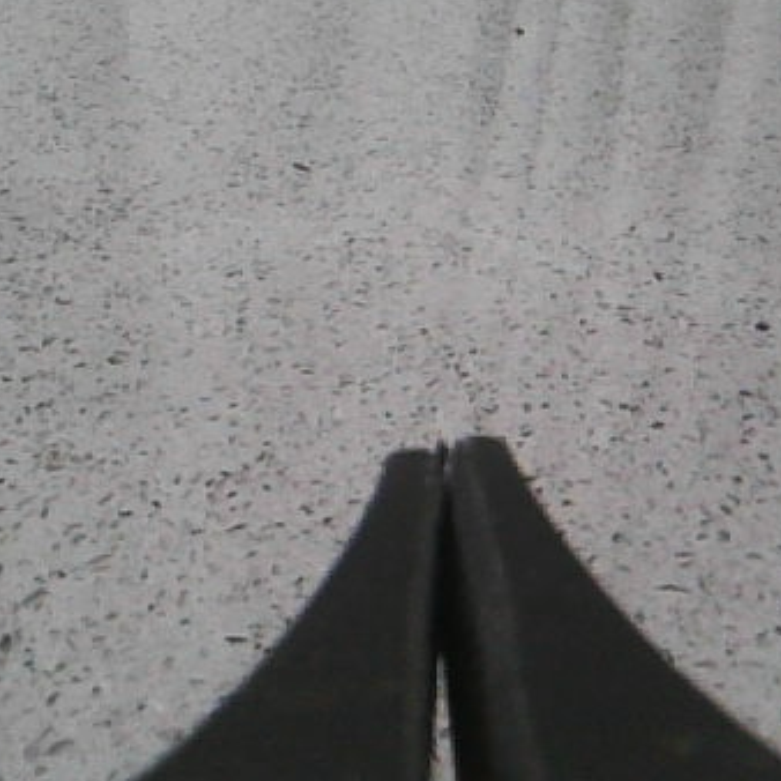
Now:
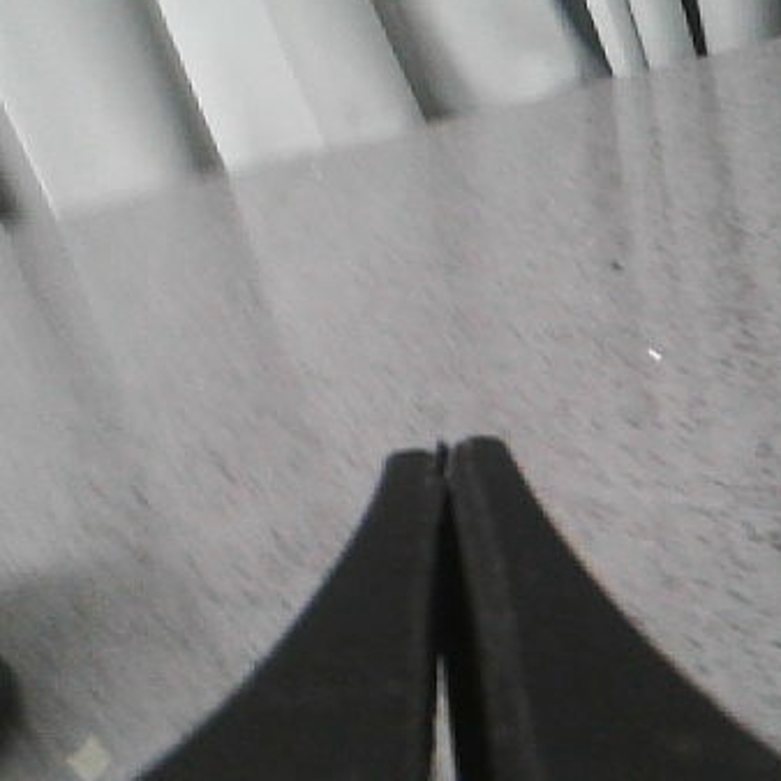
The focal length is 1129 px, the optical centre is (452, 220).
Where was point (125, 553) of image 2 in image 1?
out of view
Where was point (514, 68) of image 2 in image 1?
out of view
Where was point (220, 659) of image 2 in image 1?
[18, 286]
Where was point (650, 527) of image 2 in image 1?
[501, 273]
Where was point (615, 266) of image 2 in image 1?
[517, 30]
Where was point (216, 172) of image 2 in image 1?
out of view
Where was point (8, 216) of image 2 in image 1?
out of view
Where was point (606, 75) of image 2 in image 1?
out of view
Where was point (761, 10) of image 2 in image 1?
out of view
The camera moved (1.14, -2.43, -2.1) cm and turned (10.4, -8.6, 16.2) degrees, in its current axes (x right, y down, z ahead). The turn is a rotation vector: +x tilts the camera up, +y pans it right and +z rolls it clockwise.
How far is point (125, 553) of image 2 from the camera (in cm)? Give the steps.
In image 1: out of view, so can't triangulate
Depth by eye ≈ 33.1 cm
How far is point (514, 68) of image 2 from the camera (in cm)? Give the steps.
In image 1: out of view, so can't triangulate
Depth by eye ≈ 70.3 cm
